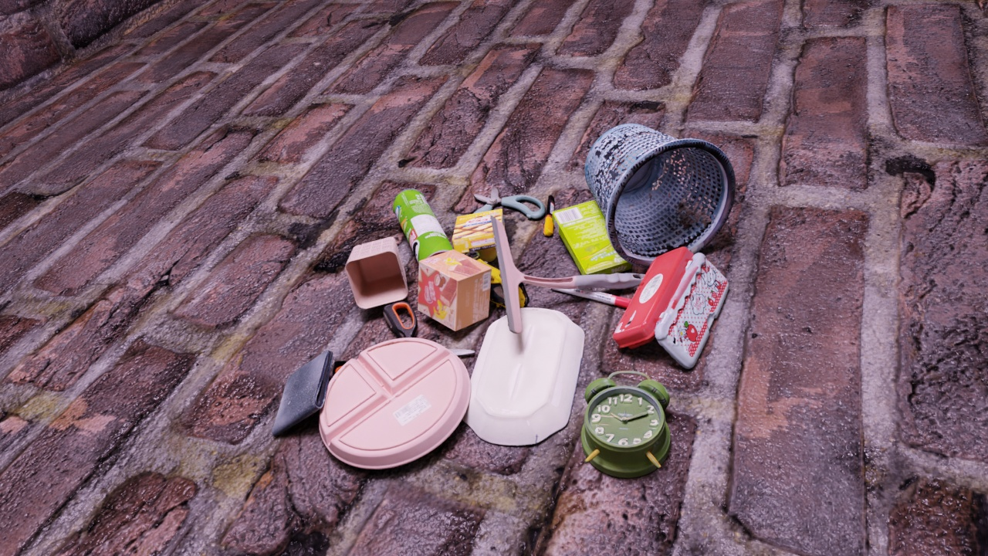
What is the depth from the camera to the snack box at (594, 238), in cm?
123.2
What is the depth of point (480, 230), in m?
1.25
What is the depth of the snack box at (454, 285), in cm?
115.2
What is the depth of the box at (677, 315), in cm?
108.6
